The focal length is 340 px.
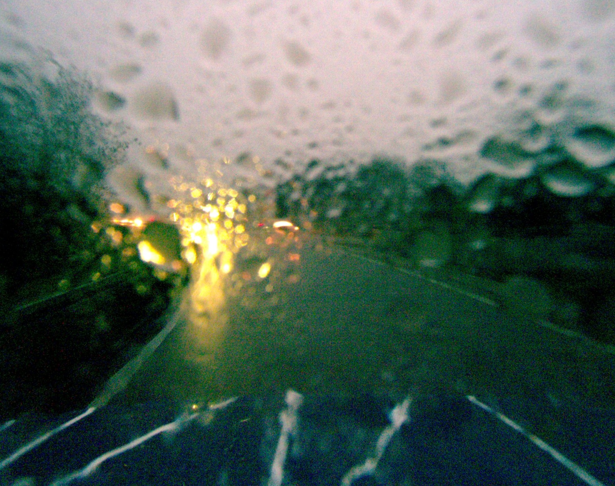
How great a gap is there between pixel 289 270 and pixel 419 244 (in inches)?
168

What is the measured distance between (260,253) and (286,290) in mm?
8056

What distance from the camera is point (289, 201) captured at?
78858 millimetres

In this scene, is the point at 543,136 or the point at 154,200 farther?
the point at 543,136

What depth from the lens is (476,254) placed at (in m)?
8.79

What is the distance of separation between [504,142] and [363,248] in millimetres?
40852

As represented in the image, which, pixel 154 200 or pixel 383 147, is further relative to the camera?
pixel 383 147

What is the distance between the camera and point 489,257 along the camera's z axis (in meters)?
8.29

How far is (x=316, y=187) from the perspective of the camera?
2951 inches

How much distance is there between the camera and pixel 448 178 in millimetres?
57279

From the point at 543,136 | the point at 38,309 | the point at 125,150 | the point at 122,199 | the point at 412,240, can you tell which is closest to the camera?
the point at 38,309

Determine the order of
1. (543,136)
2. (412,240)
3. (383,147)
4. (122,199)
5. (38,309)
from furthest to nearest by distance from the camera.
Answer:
(383,147) > (543,136) > (122,199) > (412,240) > (38,309)

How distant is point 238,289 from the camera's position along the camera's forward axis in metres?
8.39

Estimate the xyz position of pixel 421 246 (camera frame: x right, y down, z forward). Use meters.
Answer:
(3.66, 0.10, 11.13)

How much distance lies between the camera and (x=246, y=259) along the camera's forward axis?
14.0 m

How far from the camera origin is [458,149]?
2.55 m

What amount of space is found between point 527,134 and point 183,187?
1522 inches

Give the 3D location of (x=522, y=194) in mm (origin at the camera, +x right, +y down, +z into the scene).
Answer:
(26888, -6176, 43350)

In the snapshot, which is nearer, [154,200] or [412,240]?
[154,200]

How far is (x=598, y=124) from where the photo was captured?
109ft

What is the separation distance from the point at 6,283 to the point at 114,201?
19.9 meters

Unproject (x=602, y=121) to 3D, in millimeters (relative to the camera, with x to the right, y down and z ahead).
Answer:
(28423, -11793, 33340)

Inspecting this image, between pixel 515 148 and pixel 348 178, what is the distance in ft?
132
